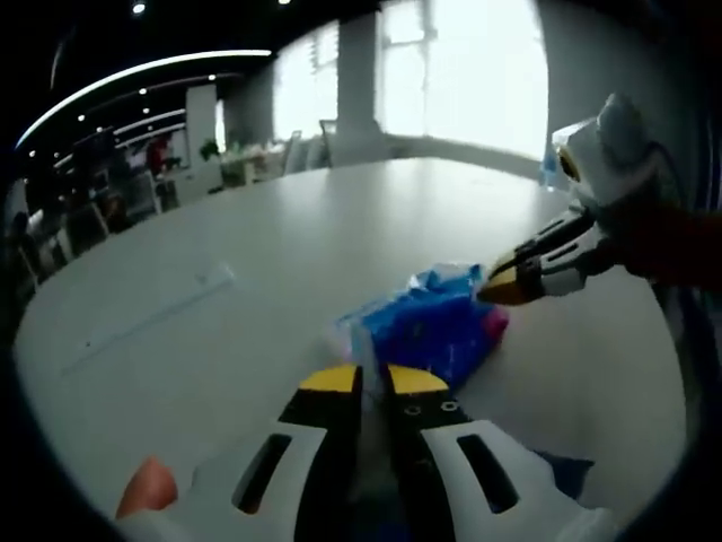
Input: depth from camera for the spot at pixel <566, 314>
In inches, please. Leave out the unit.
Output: 7.8
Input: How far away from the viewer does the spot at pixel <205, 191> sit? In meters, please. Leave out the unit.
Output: 2.200
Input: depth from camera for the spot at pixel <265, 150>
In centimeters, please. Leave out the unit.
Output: 264.5
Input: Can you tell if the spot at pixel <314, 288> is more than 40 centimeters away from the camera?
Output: no
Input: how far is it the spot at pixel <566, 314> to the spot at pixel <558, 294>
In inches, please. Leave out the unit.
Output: 4.5
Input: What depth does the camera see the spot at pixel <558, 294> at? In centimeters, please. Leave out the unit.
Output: 13.0
